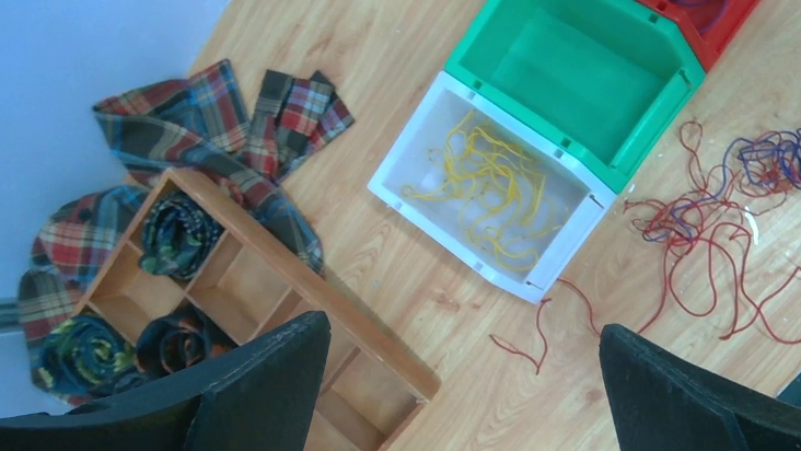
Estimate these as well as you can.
which is tinier in reality, the plaid cloth @ column 181, row 232 or the white bin @ column 457, row 99? The plaid cloth
Horizontally, relative to the wooden divider tray @ column 254, row 287, is the white bin @ column 457, row 99 left or right in the picture? Right
To reach the white bin @ column 457, row 99, does the plaid cloth @ column 181, row 232 need to go left or right, judging by the image? Right
